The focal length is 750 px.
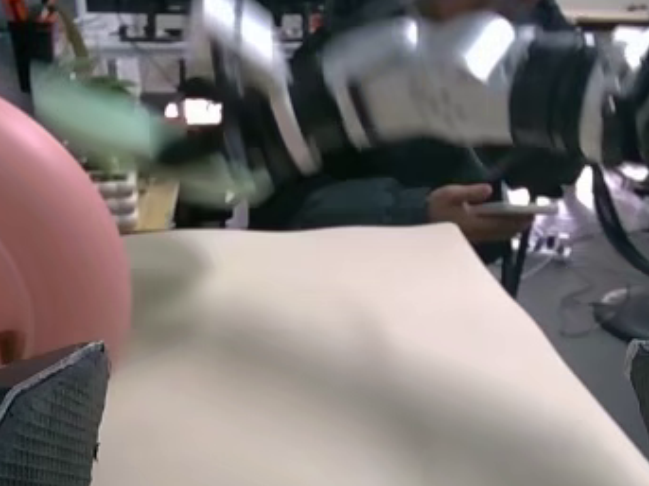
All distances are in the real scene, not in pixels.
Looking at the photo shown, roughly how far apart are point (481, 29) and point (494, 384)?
210 millimetres

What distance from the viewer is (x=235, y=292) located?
57.5cm

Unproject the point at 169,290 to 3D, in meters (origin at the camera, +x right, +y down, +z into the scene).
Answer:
(-0.120, 0.037, 0.571)

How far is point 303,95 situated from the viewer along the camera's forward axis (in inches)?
18.01

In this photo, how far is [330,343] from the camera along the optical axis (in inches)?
19.70

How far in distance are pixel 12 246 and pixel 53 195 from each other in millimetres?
26

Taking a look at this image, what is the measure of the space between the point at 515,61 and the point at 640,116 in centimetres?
7.5

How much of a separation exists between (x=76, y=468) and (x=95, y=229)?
232 millimetres

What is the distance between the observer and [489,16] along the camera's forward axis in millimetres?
427

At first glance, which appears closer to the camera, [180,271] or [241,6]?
[241,6]

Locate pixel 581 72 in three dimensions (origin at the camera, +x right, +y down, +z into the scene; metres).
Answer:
(0.130, -0.086, 0.388)

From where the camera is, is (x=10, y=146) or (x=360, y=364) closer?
(x=10, y=146)

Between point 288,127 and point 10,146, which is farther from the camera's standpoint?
point 288,127

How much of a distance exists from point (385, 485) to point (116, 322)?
0.155m

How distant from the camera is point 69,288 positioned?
30.2 cm

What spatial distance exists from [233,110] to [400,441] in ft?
0.718

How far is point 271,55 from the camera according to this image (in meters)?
0.459

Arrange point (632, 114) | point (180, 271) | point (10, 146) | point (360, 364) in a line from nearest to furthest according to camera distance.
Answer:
1. point (10, 146)
2. point (632, 114)
3. point (360, 364)
4. point (180, 271)

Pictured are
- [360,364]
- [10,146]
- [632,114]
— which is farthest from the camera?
[360,364]

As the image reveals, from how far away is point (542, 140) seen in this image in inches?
16.19

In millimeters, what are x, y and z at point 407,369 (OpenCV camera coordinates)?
(53, 82, 473)

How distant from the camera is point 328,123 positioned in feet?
1.507

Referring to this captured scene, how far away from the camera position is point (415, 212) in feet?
3.352
